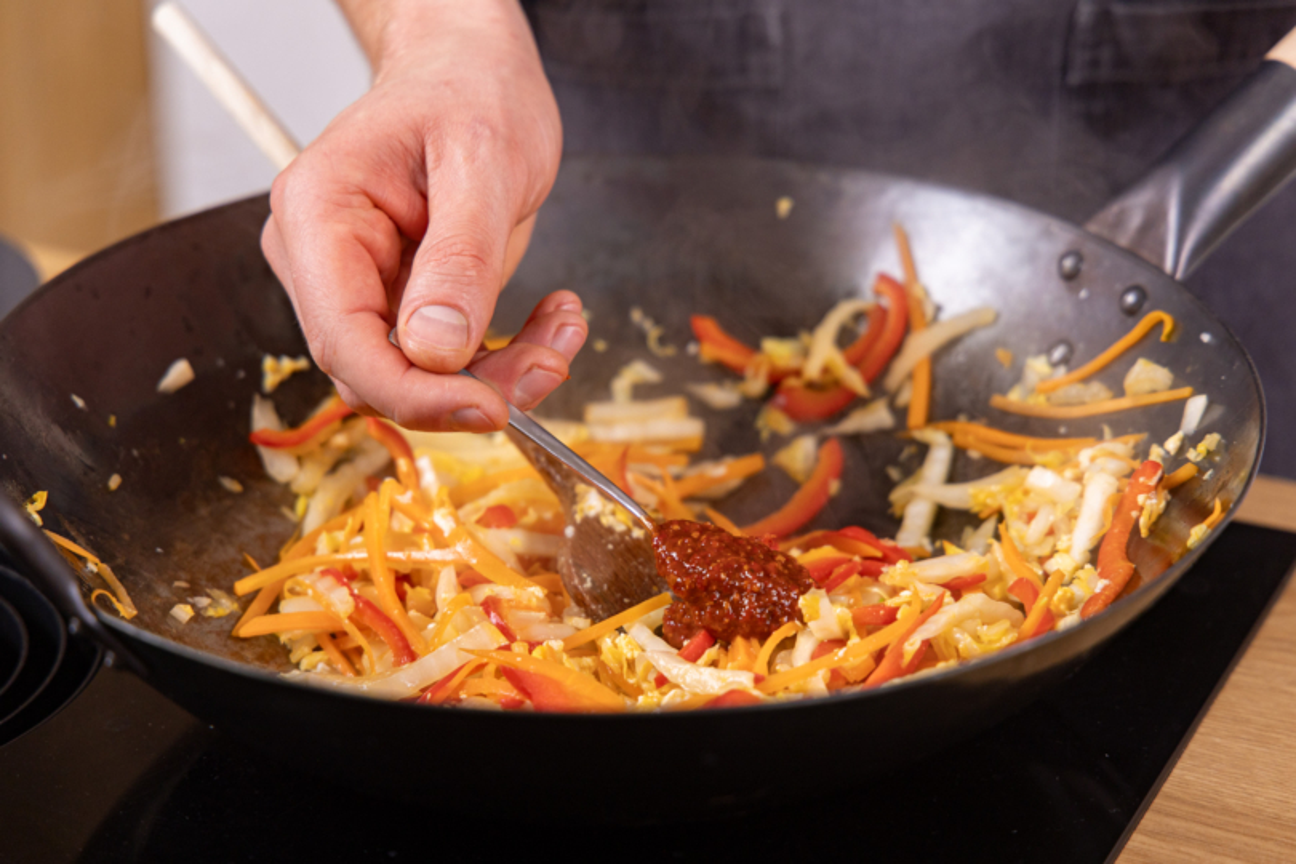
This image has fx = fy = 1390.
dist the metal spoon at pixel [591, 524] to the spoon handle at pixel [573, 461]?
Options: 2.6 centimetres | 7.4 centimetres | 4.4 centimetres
2.6 centimetres
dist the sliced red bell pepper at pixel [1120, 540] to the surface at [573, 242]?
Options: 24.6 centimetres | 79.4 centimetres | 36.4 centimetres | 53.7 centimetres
24.6 centimetres
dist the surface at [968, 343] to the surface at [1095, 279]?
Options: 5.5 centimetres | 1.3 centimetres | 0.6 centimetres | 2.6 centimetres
5.5 centimetres
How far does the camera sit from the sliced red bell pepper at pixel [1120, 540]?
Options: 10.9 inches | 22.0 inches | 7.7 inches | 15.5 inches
15.5 inches
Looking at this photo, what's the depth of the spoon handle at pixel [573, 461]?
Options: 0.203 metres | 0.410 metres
0.410 metres
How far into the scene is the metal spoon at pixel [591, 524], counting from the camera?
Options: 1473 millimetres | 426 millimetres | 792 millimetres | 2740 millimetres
426 millimetres
